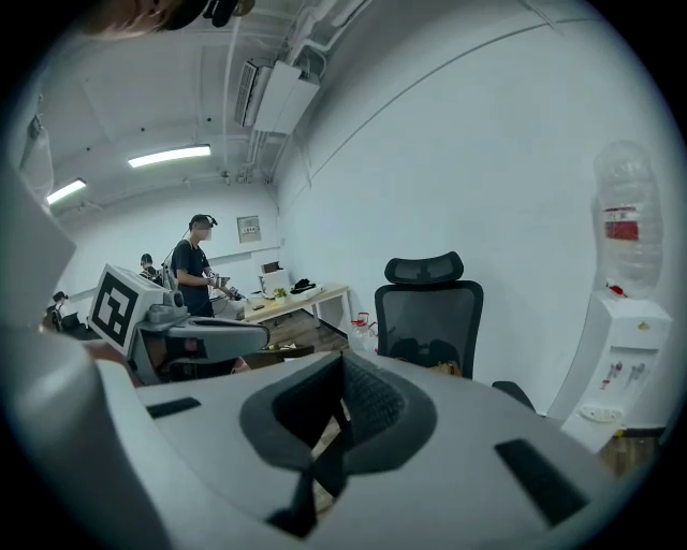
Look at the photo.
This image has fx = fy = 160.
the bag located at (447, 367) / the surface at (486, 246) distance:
23.7 inches
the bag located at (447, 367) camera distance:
19.9 inches
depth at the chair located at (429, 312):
27.4 inches
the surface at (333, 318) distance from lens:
84.6 inches
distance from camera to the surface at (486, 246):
25.2 inches
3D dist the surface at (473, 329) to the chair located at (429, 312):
8.3 inches
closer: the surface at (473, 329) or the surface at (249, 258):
the surface at (473, 329)
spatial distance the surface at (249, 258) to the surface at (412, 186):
132.0 inches
